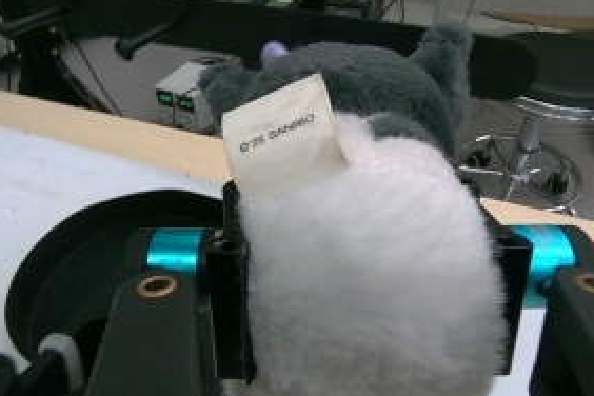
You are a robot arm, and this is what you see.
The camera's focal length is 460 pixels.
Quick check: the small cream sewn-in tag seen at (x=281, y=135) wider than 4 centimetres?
no
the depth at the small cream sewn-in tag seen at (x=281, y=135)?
8.3 centimetres
